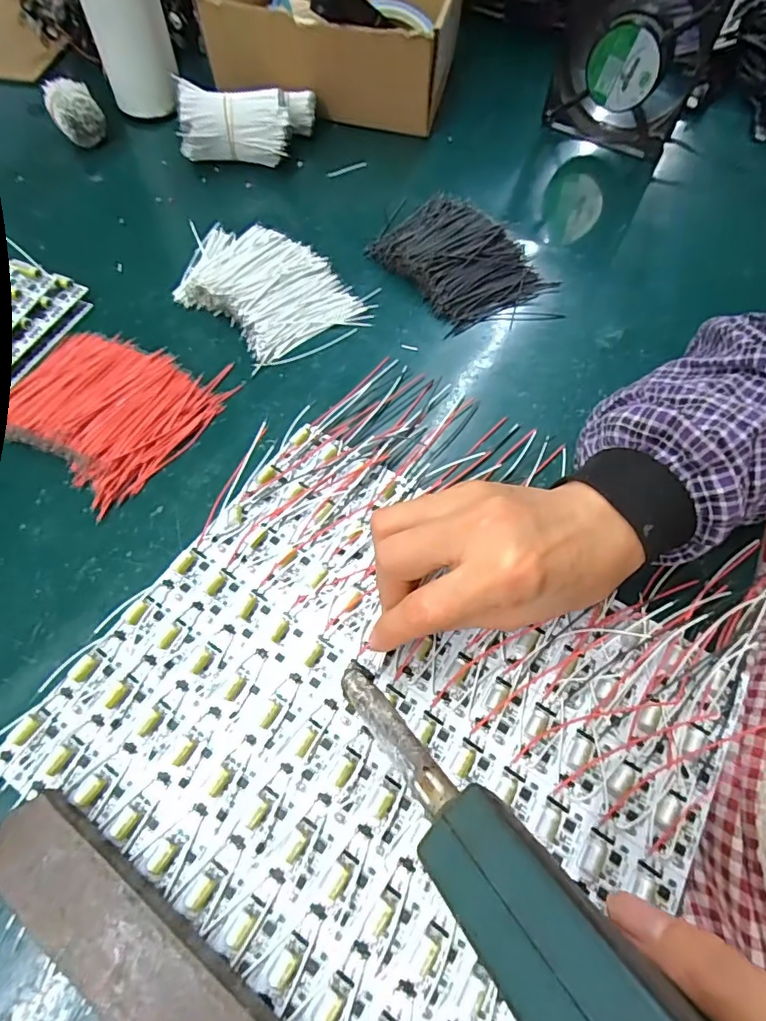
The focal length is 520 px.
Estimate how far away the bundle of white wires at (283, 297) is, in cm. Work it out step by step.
Opposite edges: (211, 228), (330, 330)
Actual size ≈ 12.0 cm
Size in the image = √((330 − 211)² + (330 − 228)²) = 157 px
Distance = focal length × actual size / size in the image = 520 × 12.0 / 157 = 39.7 cm
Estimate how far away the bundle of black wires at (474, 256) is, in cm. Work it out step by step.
Opposite edges: (416, 208), (517, 307)
Actual size ≈ 11.3 cm
Size in the image = √((517 − 416)² + (307 − 208)²) = 141 px
Distance = focal length × actual size / size in the image = 520 × 11.3 / 141 = 41.7 cm
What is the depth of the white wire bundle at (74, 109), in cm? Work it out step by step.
Opposite edges: (53, 79), (96, 147)
Actual size ≈ 7.5 cm
Size in the image = √((96 − 53)² + (147 − 79)²) = 80 px
Distance = focal length × actual size / size in the image = 520 × 7.5 / 80 = 48.8 cm
